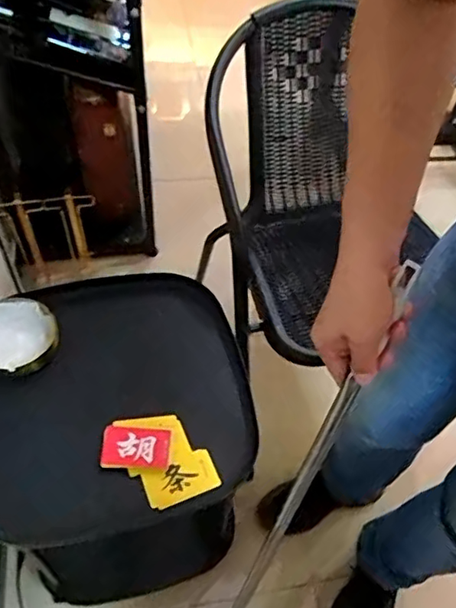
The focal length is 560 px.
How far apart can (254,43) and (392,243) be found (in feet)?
2.230

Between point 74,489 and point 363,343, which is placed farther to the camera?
point 74,489

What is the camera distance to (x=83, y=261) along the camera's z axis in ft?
5.057

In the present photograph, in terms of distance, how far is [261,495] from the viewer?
3.971 feet

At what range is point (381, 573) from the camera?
101.8 centimetres

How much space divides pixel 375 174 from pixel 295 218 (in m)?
0.686

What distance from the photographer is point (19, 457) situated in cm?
72.6

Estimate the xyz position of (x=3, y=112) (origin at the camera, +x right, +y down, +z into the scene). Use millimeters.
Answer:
(-486, -414, 1267)

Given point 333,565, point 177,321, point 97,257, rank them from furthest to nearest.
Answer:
point 97,257 > point 333,565 > point 177,321

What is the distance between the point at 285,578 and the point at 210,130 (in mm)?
868

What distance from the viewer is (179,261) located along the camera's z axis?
5.610 ft

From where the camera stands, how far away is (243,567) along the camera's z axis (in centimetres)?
113.0

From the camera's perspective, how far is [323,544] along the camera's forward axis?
1.146 m

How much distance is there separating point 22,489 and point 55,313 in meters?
0.257

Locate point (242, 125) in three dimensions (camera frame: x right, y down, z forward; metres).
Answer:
(0.029, -0.336, 1.077)

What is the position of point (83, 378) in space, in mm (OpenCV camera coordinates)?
(-203, 107, 803)

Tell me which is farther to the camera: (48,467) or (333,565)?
(333,565)

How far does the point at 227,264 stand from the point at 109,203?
0.390 metres

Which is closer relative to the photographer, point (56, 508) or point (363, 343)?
point (363, 343)

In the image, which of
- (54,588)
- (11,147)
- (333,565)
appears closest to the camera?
(54,588)

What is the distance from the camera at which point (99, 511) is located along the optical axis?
0.709m

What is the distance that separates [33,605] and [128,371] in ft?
1.934

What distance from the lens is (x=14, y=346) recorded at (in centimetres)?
82.8
